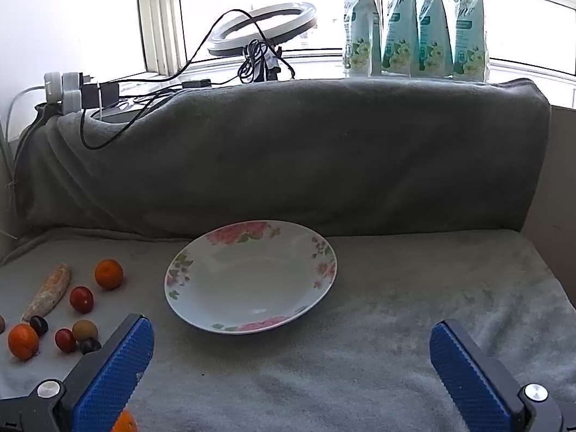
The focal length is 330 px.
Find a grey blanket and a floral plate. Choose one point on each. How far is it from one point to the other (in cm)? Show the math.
Grey blanket: at (334, 157), depth ≈ 37.5 cm
Floral plate: at (247, 277), depth ≈ 36.4 cm
Gap across the image ≈ 16.7 cm
Depth gap = 37.5 - 36.4 = 1.1 cm
Straight-line distance = √(gap across the image² + depth gap²) = √(16.7² + 1.1²) = 16.7 cm
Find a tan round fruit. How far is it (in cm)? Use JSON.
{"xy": [84, 328], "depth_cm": 28.3}
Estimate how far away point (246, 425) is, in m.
0.215
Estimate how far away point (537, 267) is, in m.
0.315
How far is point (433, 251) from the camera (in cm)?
37.9
